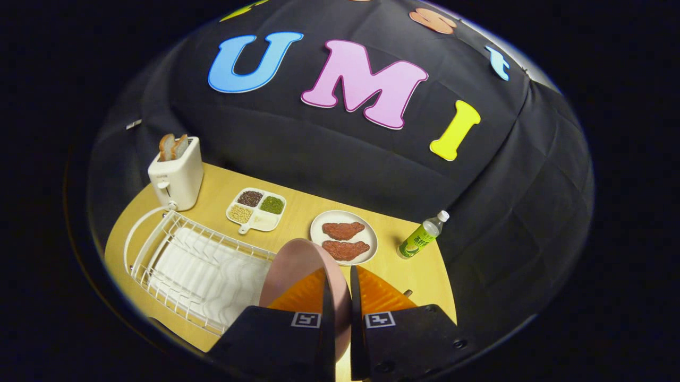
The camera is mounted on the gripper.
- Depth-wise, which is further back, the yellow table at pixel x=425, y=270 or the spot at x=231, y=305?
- the yellow table at pixel x=425, y=270
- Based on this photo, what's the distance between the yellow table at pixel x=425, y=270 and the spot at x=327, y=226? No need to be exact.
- Looks like 34 centimeters.
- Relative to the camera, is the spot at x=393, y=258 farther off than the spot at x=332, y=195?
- No
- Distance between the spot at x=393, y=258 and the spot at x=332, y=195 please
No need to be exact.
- It's about 36 centimeters.
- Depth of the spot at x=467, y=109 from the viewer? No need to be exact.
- Around 46 centimeters.
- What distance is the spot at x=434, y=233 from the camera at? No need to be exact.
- Depth: 40 centimeters.
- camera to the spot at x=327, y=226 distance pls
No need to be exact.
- The camera is 47 centimeters from the spot at x=327, y=226.
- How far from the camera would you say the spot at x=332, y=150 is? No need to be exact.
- 56 centimeters.
